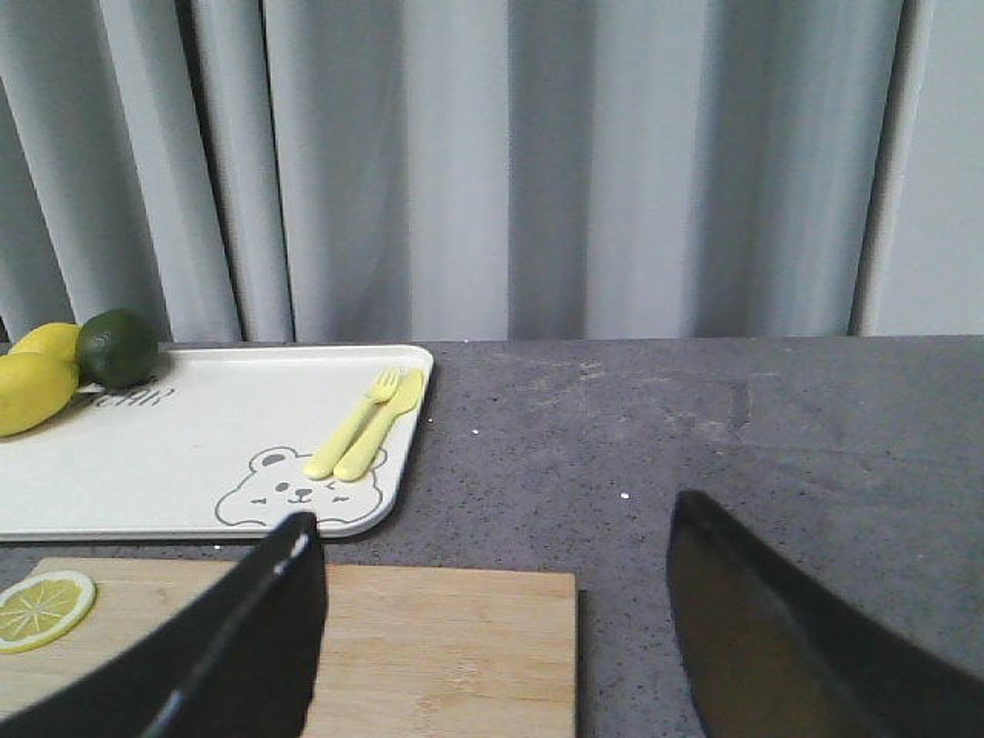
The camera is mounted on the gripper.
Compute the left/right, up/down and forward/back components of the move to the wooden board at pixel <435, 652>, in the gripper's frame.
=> Left by 3.0 centimetres, down by 20.5 centimetres and forward by 20.7 centimetres
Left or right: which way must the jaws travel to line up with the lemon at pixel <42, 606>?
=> Left
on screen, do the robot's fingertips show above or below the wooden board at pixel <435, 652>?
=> Above
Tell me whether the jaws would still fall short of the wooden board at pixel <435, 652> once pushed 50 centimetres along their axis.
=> No
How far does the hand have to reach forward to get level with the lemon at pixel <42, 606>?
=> 24.5 centimetres
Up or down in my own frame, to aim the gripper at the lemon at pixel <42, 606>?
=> Down
